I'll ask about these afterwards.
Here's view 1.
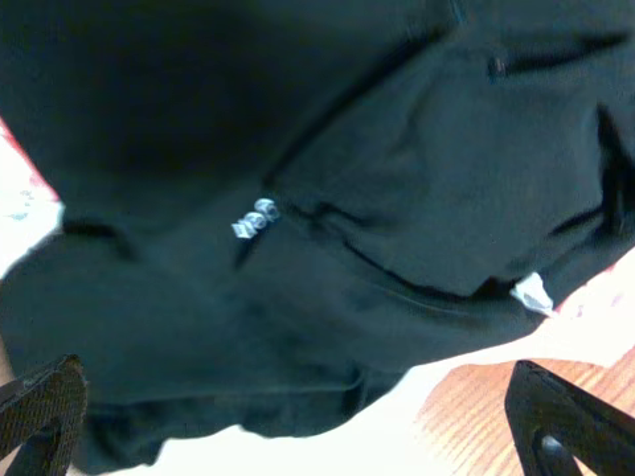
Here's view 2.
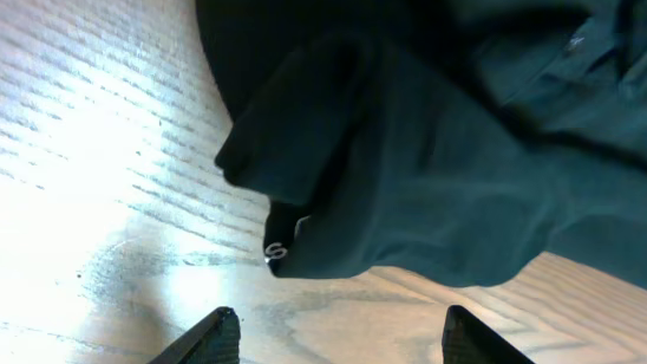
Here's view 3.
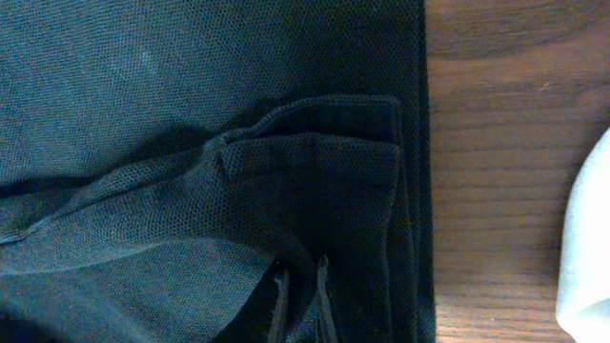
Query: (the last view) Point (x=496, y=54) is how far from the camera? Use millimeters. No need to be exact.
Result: about 74 millimeters
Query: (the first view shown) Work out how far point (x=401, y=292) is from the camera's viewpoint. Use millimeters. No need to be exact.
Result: about 227 millimeters
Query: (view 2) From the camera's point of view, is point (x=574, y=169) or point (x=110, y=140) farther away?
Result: point (x=574, y=169)
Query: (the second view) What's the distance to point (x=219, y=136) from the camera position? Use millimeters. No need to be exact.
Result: about 159 millimeters
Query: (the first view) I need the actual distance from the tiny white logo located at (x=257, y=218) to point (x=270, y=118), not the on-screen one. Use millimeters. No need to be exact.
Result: about 51 millimeters
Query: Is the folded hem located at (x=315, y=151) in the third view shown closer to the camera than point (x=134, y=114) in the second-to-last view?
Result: yep
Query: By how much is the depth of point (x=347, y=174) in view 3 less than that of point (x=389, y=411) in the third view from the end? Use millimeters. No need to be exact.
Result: 193 millimeters
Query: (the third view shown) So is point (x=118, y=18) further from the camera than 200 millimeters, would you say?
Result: nope
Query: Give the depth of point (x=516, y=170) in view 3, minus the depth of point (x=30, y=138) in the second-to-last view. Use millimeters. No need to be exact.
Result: -62 millimeters
